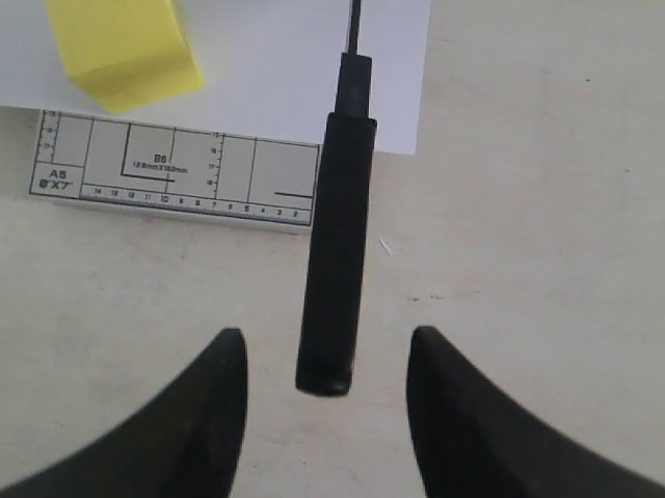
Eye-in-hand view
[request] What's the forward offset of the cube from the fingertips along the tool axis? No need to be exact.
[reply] About 18 cm
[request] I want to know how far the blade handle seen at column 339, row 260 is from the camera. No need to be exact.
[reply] About 17 cm
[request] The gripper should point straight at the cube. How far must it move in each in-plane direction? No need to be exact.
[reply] Left 10 cm; up 7 cm
